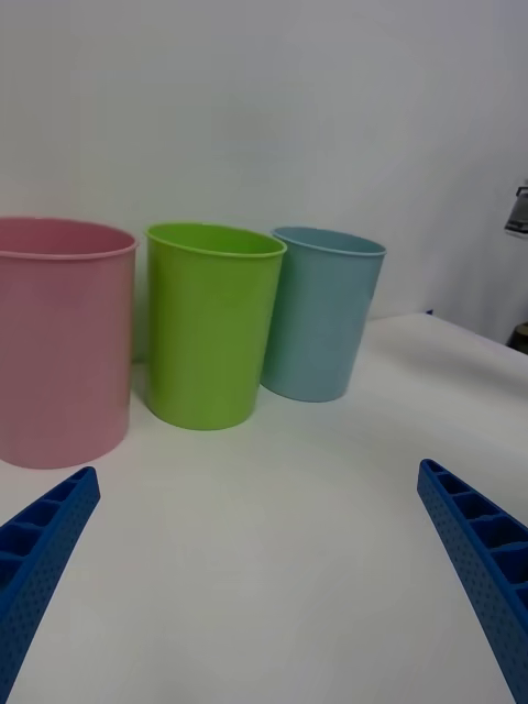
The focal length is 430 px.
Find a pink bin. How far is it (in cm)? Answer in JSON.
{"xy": [66, 306], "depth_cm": 35.3}
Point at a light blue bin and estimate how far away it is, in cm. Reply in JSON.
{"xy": [325, 294], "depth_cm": 53.3}
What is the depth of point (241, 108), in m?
0.559
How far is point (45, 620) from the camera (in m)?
0.293
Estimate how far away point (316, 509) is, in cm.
41.7
